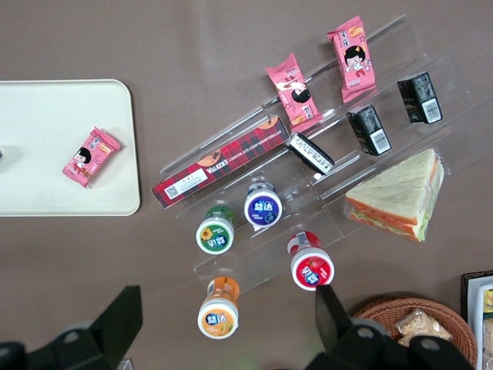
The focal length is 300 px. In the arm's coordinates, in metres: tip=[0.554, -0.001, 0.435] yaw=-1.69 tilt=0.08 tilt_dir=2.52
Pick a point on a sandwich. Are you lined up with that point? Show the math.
Sandwich: pixel (394, 202)
Spot straight below the gripper: (253, 172)
Offset right in the image ≈ 0.179 m
Offset up in the image ≈ -0.015 m
Image right, in the arm's axes = (cos(yaw), sin(yaw)) = (cos(-1.69), sin(-1.69)) = (-0.119, -0.993)
Image up, in the arm's axes = (-sin(yaw), cos(yaw)) = (0.993, -0.119)
Move = offset right × image right + offset up × image up = 0.179 × (-0.119, -0.993) + (-0.015) × (0.993, -0.119) = (-0.036, -0.176) m
New position = tip + move = (0.554, -0.001) + (-0.036, -0.176) = (0.518, -0.177) m
Distance to move = √((-0.036)² + (-0.176)²) = 0.180 m
Lined up (within 0.02 m)? 0.180 ≥ 0.02, so no
